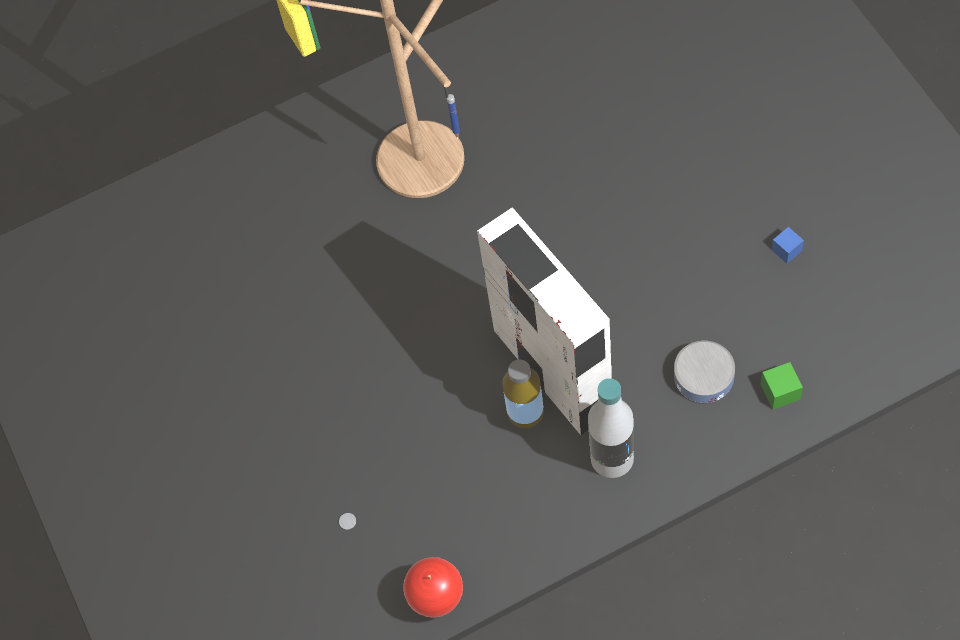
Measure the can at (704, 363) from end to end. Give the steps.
True size ≈ 8.8 cm
Edge pixels: (704, 341), (704, 402)
Size in pixels = 402 − 341 = 61 px
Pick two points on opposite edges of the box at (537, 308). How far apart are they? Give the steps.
True size ≈ 25.5 cm
Edge pixels: (478, 236), (599, 382)
Size in pixels = √((599 − 478)² + (382 − 236)²) = 190 px
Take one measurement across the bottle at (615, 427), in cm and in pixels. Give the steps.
True size ≈ 5.6 cm
Edge pixels: (589, 429), (632, 426)
Size in pixels = √((632 − 589)² + (429 − 426)²) = 43 px
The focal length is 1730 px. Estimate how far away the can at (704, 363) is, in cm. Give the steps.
Distance = focal length × true size ÷ size in pixels = 1730 × 8.8 ÷ 61 = 249.6 cm
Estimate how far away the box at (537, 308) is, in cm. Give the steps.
Distance = focal length × true size ÷ size in pixels = 1730 × 25.5 ÷ 190 = 232.2 cm
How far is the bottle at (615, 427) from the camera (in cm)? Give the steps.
Distance = focal length × true size ÷ size in pixels = 1730 × 5.6 ÷ 43 = 225.3 cm
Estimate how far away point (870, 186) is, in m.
2.581
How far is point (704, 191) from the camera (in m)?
2.601
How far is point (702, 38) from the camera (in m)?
2.727
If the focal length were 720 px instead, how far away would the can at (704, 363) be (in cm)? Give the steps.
Distance = focal length × true size ÷ size in pixels = 720 × 8.8 ÷ 61 = 103.9 cm
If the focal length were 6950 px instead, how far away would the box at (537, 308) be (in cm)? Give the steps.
Distance = focal length × true size ÷ size in pixels = 6950 × 25.5 ÷ 190 = 932.8 cm
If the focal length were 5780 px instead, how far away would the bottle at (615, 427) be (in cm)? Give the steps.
Distance = focal length × true size ÷ size in pixels = 5780 × 5.6 ÷ 43 = 752.7 cm
